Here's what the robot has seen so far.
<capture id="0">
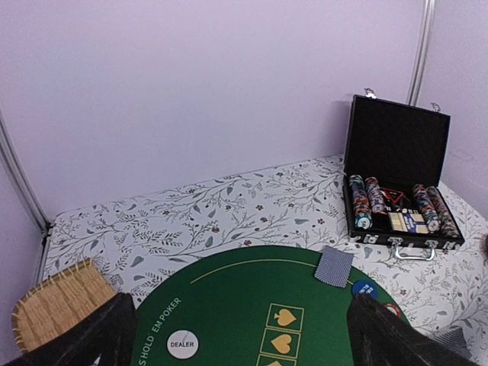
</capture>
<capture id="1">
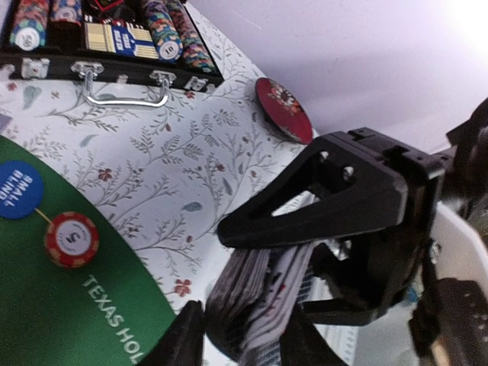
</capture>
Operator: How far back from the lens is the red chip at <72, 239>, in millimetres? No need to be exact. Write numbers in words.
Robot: one hundred fifty-five millimetres
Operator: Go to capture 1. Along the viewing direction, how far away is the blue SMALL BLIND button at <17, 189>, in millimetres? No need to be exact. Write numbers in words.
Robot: one hundred forty-six millimetres
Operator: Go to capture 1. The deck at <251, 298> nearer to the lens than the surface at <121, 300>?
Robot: yes
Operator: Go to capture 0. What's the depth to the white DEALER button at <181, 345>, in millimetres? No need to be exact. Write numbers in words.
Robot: three hundred twenty-six millimetres
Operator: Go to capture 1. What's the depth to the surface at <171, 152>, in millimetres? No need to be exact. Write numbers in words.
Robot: two hundred seventy-six millimetres
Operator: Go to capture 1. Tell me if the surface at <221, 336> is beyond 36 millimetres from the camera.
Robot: yes
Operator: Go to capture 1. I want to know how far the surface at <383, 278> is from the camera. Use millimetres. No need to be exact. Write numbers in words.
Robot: one hundred sixteen millimetres
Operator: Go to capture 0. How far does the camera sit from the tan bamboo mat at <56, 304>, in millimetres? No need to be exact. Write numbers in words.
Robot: three hundred forty-five millimetres
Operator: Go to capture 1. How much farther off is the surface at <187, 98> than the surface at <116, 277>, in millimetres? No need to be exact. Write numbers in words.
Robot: one hundred fifty-nine millimetres
